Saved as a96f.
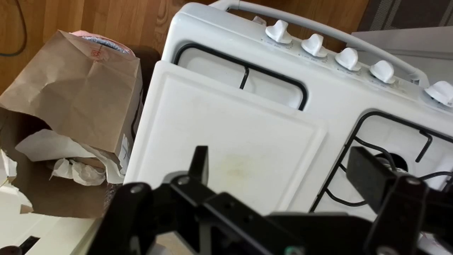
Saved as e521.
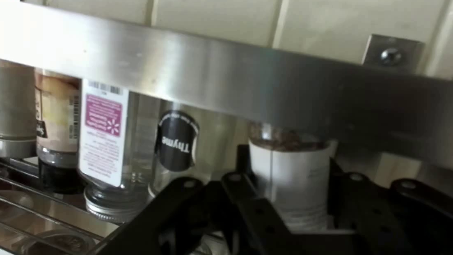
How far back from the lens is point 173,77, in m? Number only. 0.108
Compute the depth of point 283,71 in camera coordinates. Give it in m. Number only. 0.097
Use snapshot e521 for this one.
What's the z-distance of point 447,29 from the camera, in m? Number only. 0.155
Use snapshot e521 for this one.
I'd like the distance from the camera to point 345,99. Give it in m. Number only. 0.094
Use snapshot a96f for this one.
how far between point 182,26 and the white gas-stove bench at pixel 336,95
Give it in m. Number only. 0.215
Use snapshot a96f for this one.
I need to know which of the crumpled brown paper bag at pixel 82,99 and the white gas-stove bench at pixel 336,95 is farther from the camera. crumpled brown paper bag
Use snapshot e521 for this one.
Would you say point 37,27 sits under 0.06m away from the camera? no
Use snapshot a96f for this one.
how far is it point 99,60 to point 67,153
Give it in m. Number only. 0.226
